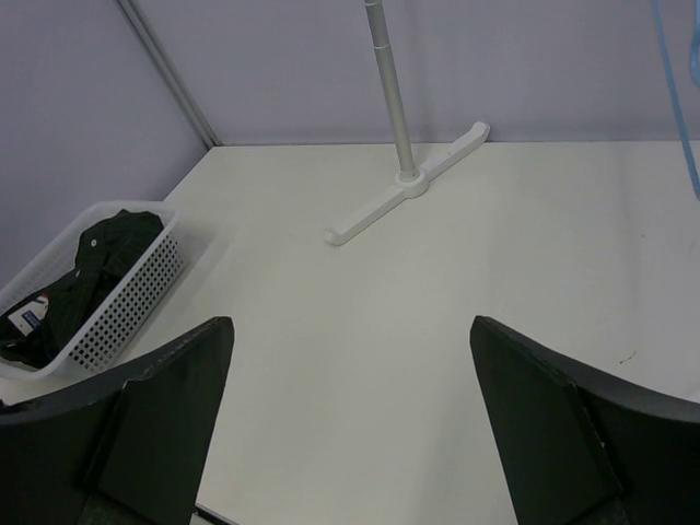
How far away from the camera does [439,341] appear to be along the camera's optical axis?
1.791 feet

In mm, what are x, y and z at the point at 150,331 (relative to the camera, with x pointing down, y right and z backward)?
(108, -339, -709)

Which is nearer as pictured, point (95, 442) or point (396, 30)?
point (95, 442)

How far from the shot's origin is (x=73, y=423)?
0.219ft

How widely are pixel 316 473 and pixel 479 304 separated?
0.950 ft

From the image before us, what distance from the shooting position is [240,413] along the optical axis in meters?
0.557

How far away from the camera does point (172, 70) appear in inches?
38.69

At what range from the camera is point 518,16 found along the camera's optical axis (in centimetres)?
63.7

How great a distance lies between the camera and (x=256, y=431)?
1.754 ft

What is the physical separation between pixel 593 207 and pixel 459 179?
0.710 feet

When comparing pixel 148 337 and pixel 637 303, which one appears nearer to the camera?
pixel 637 303

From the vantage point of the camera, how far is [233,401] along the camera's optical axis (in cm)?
57.3

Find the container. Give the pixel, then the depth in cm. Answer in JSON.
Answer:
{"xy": [121, 295], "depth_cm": 64.9}

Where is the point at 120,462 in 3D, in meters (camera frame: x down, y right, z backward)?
(0.037, -0.044, -0.080)

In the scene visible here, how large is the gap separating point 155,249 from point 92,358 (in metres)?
0.188

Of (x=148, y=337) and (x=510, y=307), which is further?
(x=148, y=337)

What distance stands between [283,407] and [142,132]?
75.1 centimetres

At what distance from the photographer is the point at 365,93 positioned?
33.15 inches
